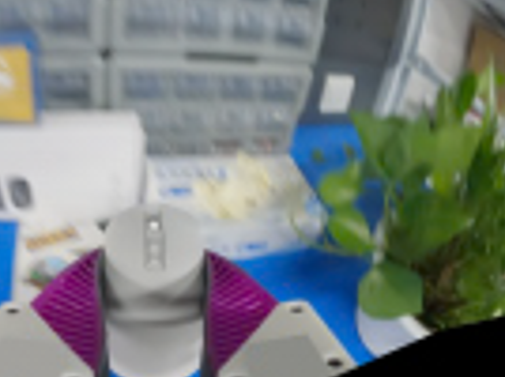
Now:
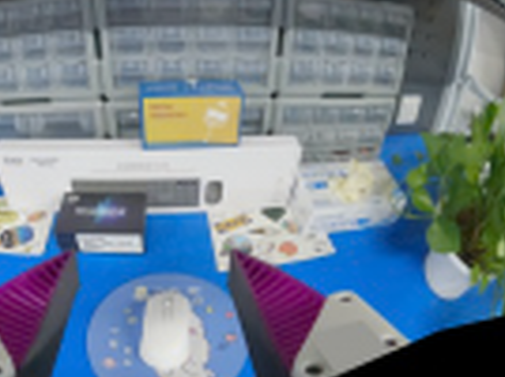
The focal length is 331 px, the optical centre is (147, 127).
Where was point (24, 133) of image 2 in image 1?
out of view
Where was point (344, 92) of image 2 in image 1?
[225, 52]
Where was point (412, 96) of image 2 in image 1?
[341, 76]
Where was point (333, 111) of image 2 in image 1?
[208, 81]
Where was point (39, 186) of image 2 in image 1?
out of view
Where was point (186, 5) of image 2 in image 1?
out of view
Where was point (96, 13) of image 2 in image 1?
out of view
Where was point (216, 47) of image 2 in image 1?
out of view
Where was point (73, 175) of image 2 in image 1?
out of view
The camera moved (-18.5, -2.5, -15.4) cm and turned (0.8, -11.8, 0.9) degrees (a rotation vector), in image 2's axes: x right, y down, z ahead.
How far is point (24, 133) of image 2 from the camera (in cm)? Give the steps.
Match in image 1: out of view, so can't triangulate
Depth ~ 58.5 cm
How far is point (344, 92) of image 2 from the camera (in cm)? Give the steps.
Match in image 1: (225, 52)
Lens distortion: too large to triangulate
Depth ~ 51.7 cm
